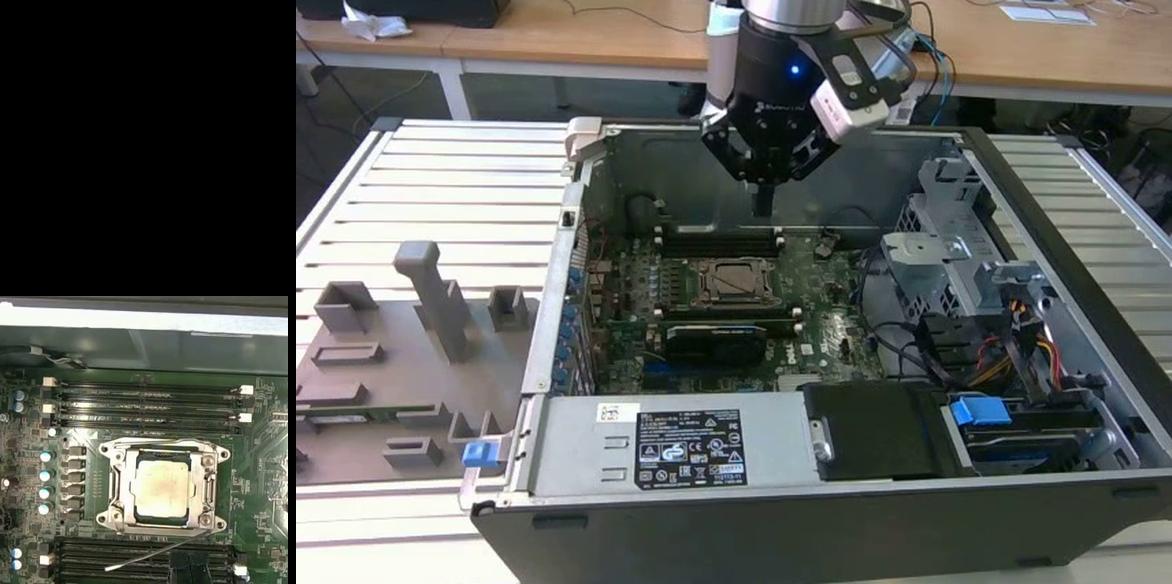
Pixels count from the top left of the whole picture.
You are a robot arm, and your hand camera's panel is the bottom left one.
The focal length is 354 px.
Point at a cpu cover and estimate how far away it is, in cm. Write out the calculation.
Location: (211, 454)
Edges: (110, 485), (216, 489)
Size in pixels = √((216 - 110)² + (489 - 485)²) = 106 px
Physical size ≈ 8.2 cm
Depth = focal length · physical size / size in pixels = 354 · 8.2 / 106 = 27.4 cm
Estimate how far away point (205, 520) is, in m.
0.27
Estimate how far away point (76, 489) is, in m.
0.27
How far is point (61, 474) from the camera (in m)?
0.28
